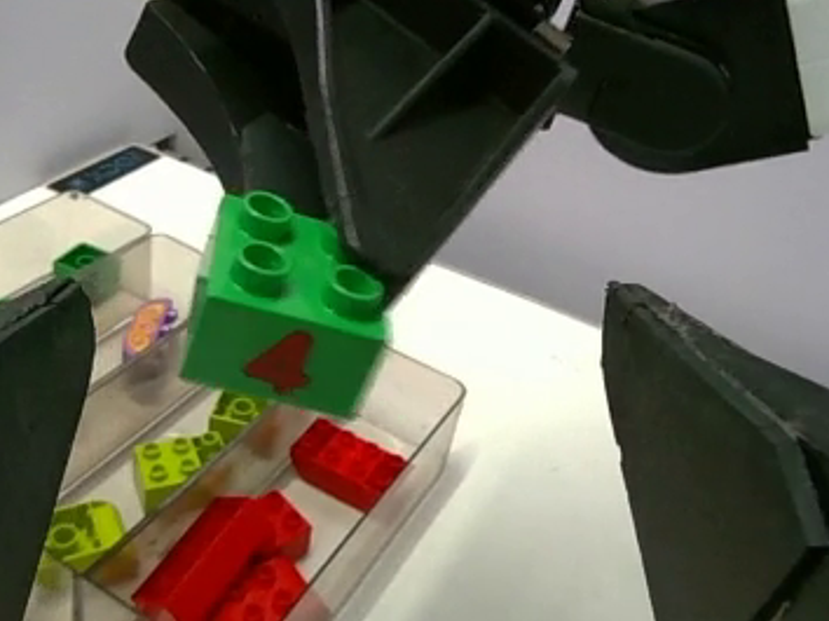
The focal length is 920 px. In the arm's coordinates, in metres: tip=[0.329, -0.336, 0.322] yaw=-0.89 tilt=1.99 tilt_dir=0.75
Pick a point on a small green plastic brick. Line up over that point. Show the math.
Small green plastic brick: pixel (286, 317)
Going straight down, the gripper lands at: (340, 319)
Offset right in the image ≈ -0.009 m
Offset up in the image ≈ -0.003 m
Image right, in the arm's axes = (cos(yaw), sin(yaw)) = (cos(-0.89), sin(-0.89)) = (0.629, -0.777)
Image up, in the arm's axes = (-sin(yaw), cos(yaw)) = (0.777, 0.629)
Move = offset right * image right + offset up * image up = -0.009 * (0.629, -0.777) + (-0.003) * (0.777, 0.629) = (-0.008, 0.005) m
New position = tip + move = (0.329, -0.336) + (-0.008, 0.005) = (0.321, -0.331) m
Length of the move = sqrt((-0.008)^2 + 0.005^2) = 0.009 m
Lined up before moving (within 0.02 m)? 0.009 < 0.02, so yes
